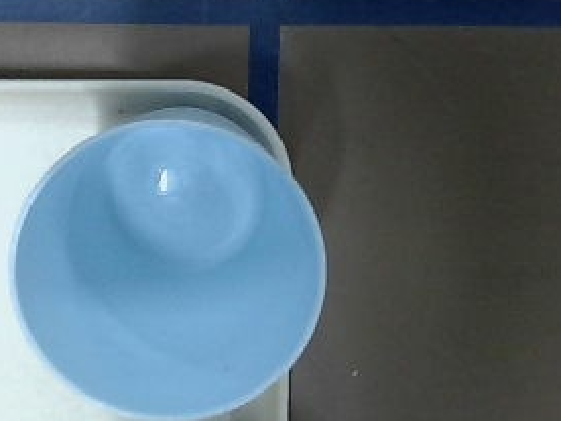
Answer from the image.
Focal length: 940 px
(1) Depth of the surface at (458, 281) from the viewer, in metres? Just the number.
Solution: 0.325
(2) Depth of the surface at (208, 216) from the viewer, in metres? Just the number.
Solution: 0.310
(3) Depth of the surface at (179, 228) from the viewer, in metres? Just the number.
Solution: 0.310
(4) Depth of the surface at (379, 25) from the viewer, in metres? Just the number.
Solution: 0.299
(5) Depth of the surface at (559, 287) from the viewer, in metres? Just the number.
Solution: 0.327
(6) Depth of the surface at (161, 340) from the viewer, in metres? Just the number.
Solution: 0.270
